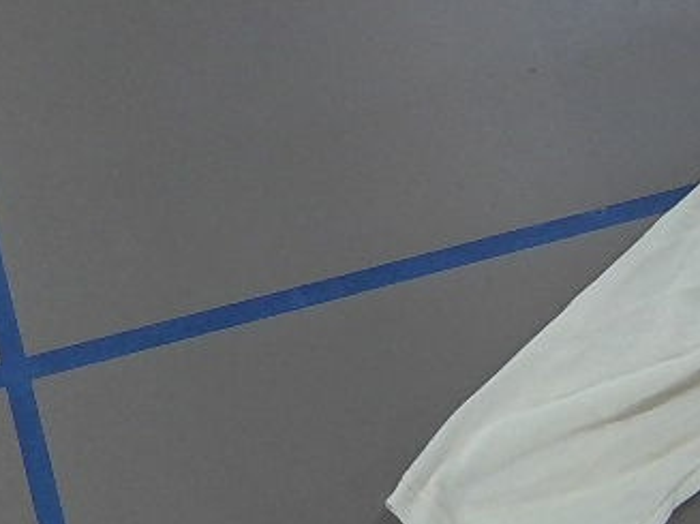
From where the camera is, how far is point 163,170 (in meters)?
0.456

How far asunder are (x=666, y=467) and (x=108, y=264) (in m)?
0.258

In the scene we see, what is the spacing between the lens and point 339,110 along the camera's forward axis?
0.469 metres

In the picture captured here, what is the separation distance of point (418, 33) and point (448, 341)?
150mm

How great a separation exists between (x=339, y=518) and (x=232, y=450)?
5.3 centimetres

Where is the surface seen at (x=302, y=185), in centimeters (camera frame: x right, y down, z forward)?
(-2.1, -3.4, 45.7)

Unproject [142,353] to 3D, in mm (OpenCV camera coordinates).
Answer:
(-87, 39, 431)

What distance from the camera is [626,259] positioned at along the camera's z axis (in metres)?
0.451

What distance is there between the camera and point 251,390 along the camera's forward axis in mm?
428

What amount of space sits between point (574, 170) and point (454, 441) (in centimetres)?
14.3

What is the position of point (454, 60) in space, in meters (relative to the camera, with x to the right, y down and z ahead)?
(0.050, -0.095, 0.480)

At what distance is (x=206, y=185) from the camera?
455mm

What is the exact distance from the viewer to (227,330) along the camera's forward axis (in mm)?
436

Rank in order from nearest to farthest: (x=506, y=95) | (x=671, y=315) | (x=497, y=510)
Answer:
(x=497, y=510)
(x=671, y=315)
(x=506, y=95)

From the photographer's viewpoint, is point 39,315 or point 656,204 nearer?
point 39,315

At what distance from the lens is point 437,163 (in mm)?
464

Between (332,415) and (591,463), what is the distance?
115mm

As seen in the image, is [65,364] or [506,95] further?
[506,95]

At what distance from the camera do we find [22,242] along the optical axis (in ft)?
1.453

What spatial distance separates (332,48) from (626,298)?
0.588ft

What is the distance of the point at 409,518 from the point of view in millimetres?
407

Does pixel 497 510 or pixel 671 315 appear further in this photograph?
pixel 671 315

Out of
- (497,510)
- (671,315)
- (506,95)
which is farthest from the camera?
(506,95)
